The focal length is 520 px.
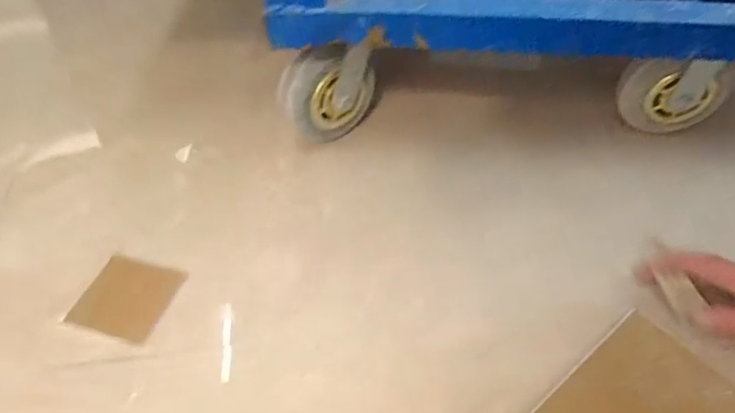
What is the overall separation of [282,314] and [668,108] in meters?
0.580

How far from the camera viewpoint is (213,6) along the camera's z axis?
1.078 m

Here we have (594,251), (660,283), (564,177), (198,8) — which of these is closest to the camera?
(660,283)

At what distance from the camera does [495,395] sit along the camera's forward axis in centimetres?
49.1

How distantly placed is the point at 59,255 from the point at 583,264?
62.5 centimetres

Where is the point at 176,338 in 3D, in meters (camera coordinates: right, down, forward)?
(-0.191, 0.132, 0.516)

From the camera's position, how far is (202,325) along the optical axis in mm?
526

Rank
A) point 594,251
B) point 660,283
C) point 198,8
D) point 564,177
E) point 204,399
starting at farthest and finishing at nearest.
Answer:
point 198,8
point 564,177
point 594,251
point 660,283
point 204,399

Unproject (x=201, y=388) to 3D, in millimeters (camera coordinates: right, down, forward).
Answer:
(-156, 170, 484)

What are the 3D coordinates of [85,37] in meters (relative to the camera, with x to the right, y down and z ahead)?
(-0.631, -0.378, 1.157)

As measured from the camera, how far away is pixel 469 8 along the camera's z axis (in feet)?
1.800

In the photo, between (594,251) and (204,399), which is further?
(594,251)

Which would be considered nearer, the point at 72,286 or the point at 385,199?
the point at 72,286

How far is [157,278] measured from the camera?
556 mm

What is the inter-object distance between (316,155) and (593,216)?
39.7 cm

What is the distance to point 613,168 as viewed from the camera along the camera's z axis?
74.4cm

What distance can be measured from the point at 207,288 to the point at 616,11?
52.8 centimetres

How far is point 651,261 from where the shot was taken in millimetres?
563

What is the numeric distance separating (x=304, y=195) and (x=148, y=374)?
0.277 meters

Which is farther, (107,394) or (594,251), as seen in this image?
(594,251)

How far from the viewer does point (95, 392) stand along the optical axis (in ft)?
1.582

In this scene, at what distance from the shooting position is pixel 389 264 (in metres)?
0.616

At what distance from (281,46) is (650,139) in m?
0.531
